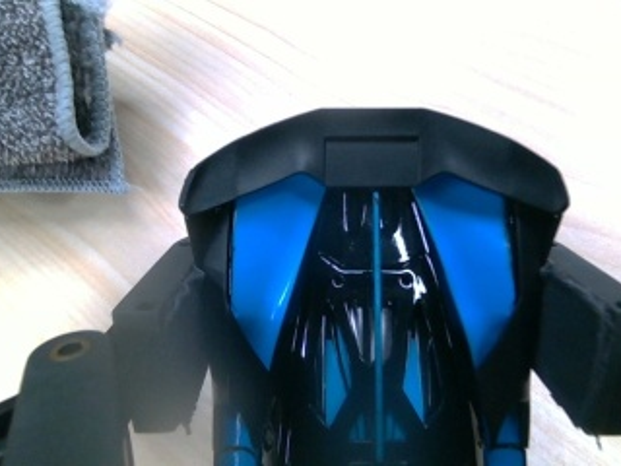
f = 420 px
how far the glossy blue-and-black toy car at (369, 282) from the point at (396, 367)
Report lengths in centimetres.
Answer:
About 1.7 cm apart.
I'm trying to tell which is farther from the camera, the glossy blue-and-black toy car at (369, 282) or the point at (18, 66).
Answer:
the point at (18, 66)
What depth would a depth sensor at the camera report for the point at (429, 288)? Report lengths in centimetres.
Answer:
Somewhere near 7.9 cm.
depth of the point at (4, 338)
Report lengths in centimetres.
Answer:
I'd estimate 16.3 cm.
Roughly how far is the point at (53, 131) from the point at (4, 338) in the actual scene? Report lengths in centimetres.
Answer:
Just about 8.2 cm.
The point at (565, 288) or the point at (53, 131): which one is nearer the camera?
Answer:
The point at (565, 288) is nearer.
Determine the distance from the point at (429, 288) to the point at (346, 177). Report lengths in centimetres.
Answer:
About 2.6 cm apart.
What's the depth of the point at (396, 367) in this frame? Report lengths in centimetres.
Answer:
Depth: 7.9 cm.
